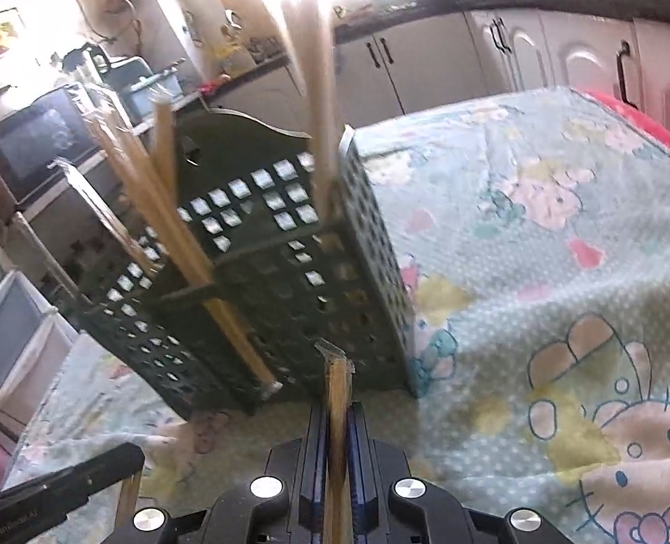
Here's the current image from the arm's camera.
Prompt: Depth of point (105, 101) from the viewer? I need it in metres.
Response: 0.185 m

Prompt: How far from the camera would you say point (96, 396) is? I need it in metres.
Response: 0.311 m

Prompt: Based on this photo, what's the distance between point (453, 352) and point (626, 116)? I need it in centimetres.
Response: 41.0 cm

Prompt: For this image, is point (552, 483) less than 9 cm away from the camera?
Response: No

